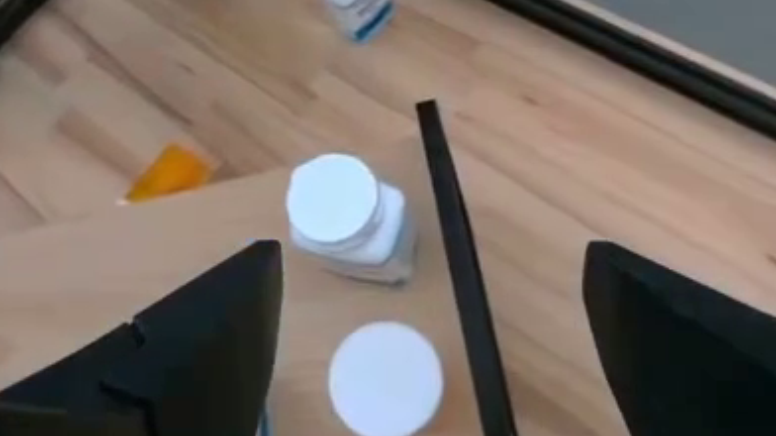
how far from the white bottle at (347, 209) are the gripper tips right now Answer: 158 mm
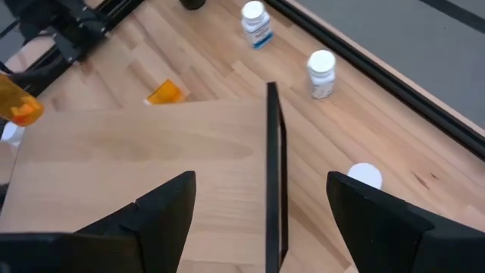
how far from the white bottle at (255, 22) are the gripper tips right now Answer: 403 mm
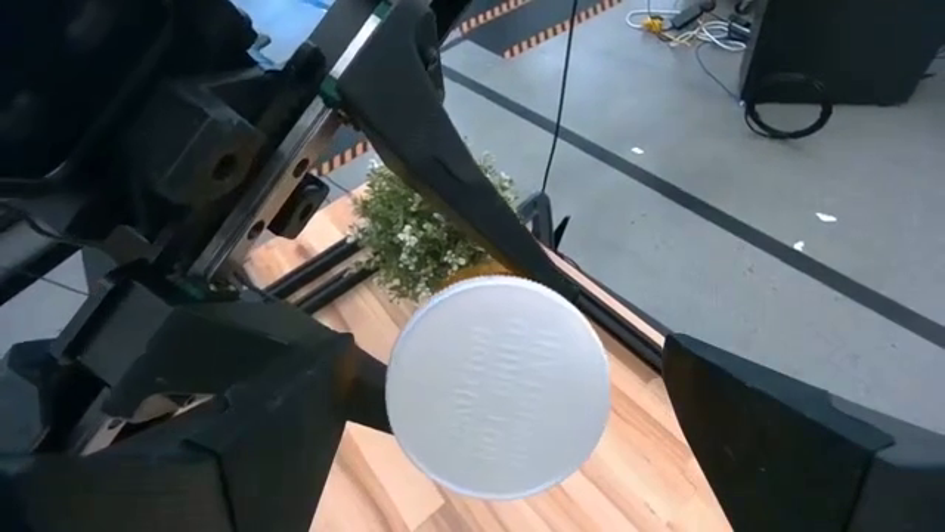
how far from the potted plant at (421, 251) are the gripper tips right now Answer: 362 mm
